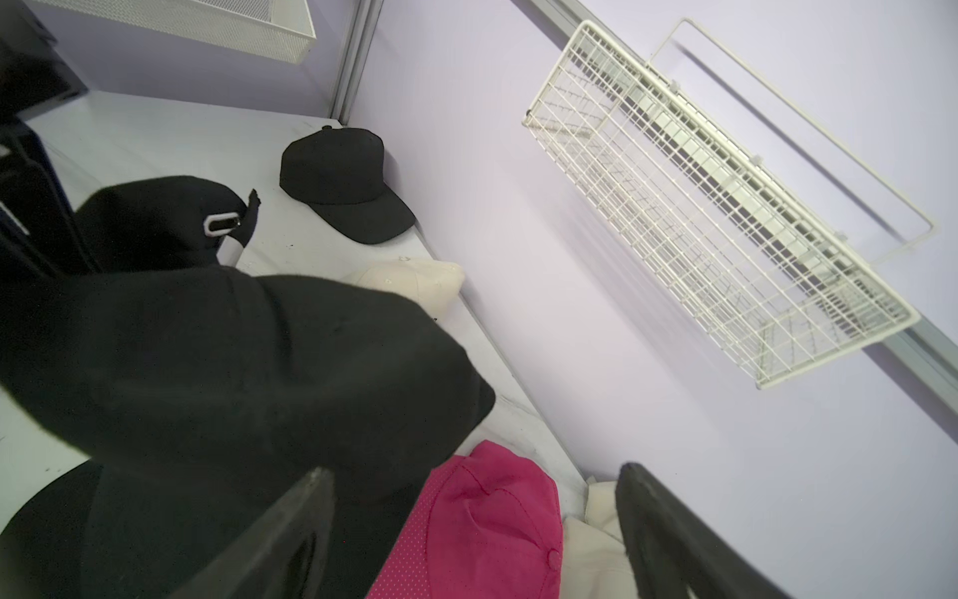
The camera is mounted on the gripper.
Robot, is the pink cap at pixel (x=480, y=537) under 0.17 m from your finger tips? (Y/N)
N.
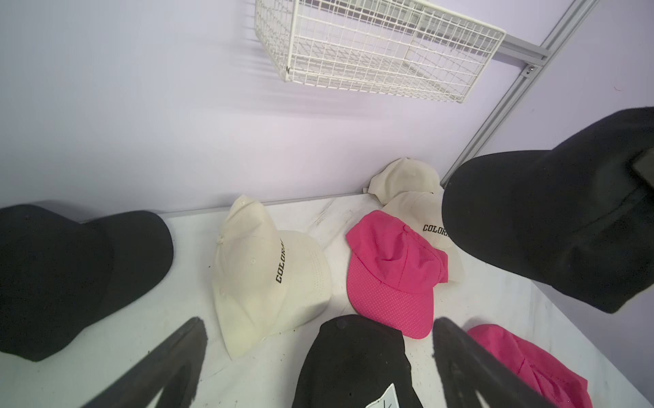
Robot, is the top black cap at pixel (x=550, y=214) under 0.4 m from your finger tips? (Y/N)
Y.
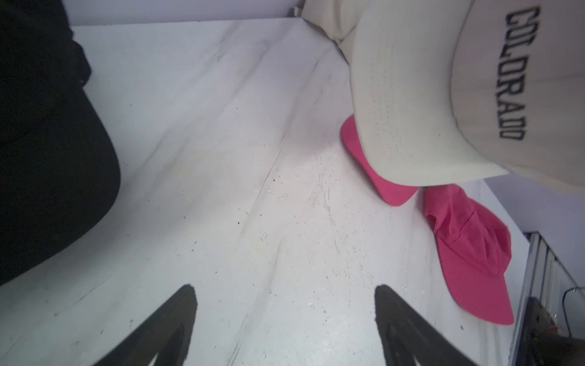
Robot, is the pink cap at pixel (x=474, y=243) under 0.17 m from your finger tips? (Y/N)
N.
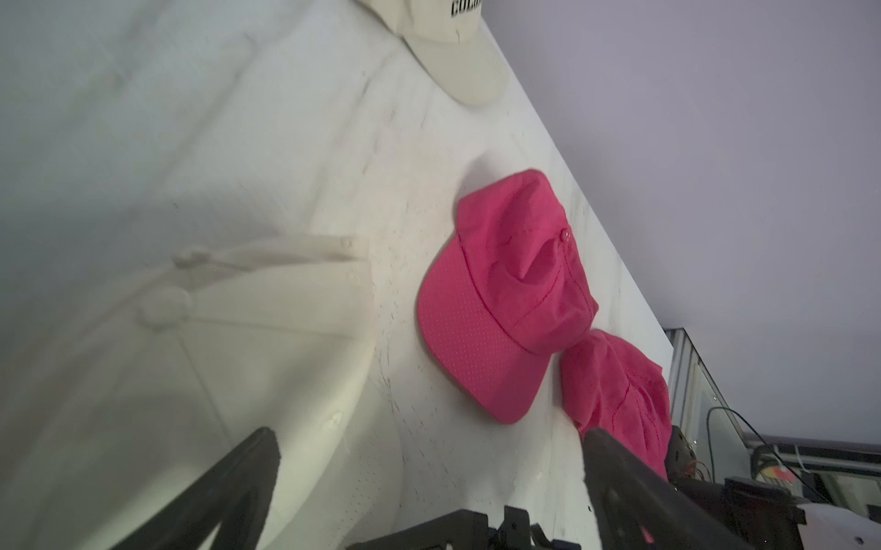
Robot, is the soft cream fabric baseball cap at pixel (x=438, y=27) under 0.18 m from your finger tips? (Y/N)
N.
